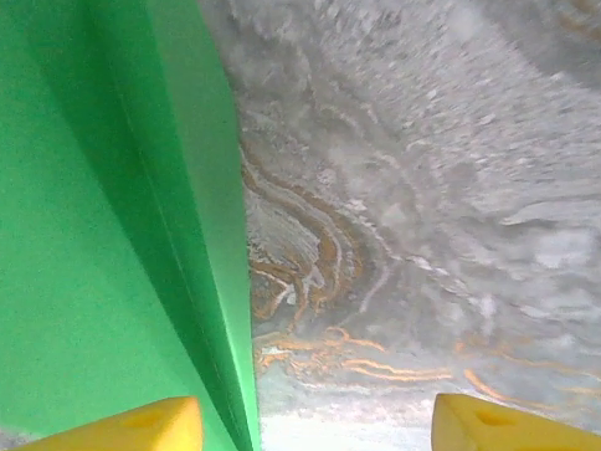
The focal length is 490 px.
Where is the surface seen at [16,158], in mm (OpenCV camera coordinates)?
(-73, -17, 126)

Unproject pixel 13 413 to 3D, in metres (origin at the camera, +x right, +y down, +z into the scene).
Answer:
(-0.065, 0.042, 0.108)

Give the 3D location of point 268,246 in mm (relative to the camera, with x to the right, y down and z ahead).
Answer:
(-12, 8, 183)

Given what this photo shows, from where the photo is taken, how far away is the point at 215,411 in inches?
6.93

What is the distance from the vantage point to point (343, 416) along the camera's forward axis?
0.630ft

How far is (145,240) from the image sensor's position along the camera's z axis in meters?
0.158

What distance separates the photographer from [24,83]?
134 millimetres

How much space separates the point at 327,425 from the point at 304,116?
0.121m

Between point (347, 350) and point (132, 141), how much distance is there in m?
0.110

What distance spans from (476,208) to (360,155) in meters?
0.048

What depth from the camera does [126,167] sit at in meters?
0.158

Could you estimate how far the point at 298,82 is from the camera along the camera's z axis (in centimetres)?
17.6

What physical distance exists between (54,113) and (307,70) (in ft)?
0.276

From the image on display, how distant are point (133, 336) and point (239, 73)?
0.314 ft

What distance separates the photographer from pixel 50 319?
0.402 feet

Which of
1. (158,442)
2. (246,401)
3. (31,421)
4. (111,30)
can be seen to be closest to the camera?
(158,442)

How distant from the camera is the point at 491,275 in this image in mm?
187

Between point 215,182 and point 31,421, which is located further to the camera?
point 215,182

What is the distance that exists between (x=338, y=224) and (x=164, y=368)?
79mm

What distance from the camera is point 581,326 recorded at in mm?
191

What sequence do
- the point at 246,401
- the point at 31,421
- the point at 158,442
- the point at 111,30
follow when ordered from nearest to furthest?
1. the point at 158,442
2. the point at 31,421
3. the point at 111,30
4. the point at 246,401
